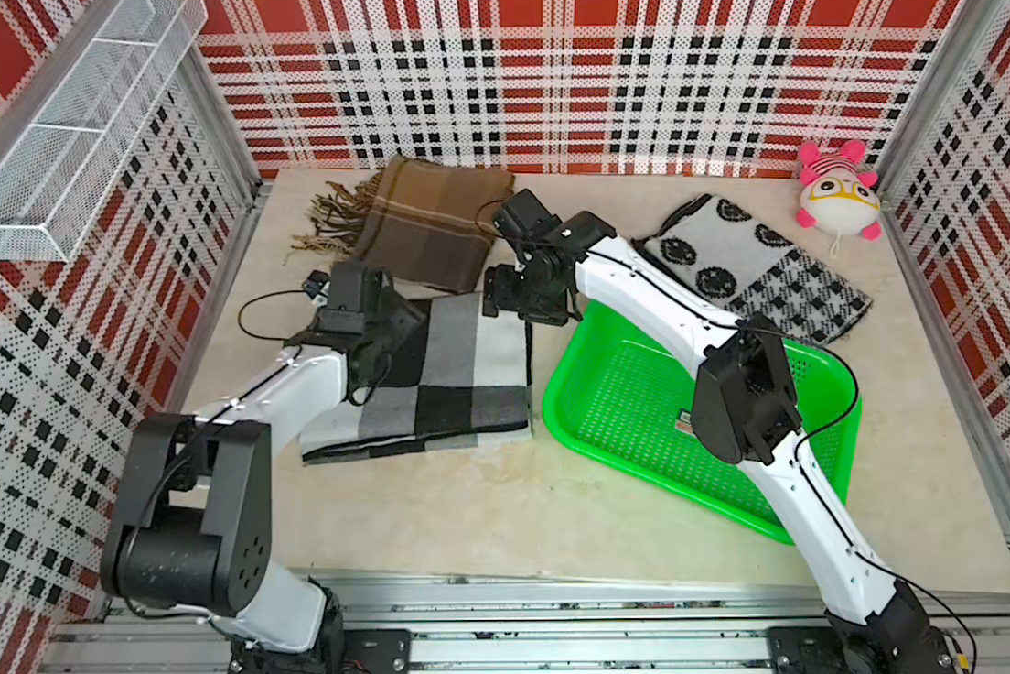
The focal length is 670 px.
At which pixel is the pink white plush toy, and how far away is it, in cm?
(840, 196), 110.9 cm
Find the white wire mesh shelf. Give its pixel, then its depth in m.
(56, 181), 0.720 m
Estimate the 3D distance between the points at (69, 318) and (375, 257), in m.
0.419
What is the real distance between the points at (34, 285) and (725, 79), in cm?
101.4
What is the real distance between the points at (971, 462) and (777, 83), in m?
0.638
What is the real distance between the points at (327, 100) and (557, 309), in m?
0.572
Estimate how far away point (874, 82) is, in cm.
112.5
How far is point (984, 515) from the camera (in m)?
0.870
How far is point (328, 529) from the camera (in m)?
0.858
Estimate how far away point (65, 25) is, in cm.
80.7
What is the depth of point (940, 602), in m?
0.663
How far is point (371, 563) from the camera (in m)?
0.823
